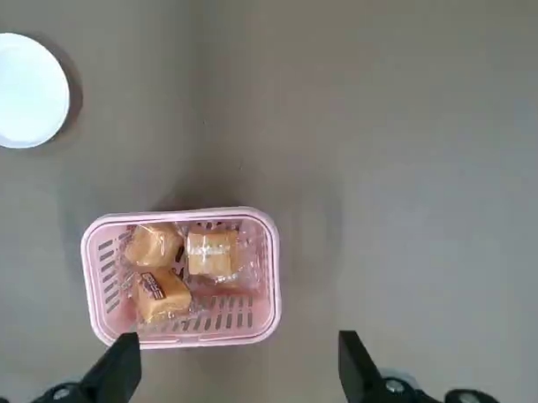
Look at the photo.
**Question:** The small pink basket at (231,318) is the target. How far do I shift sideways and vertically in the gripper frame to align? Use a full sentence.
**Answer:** In gripper coordinates, pointing the fingers straight at the small pink basket at (231,318) calls for a shift of 4.2 cm to the left and 16.5 cm down.

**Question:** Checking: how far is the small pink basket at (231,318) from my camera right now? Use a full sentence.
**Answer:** The distance from the camera to the small pink basket at (231,318) is 56.4 cm.

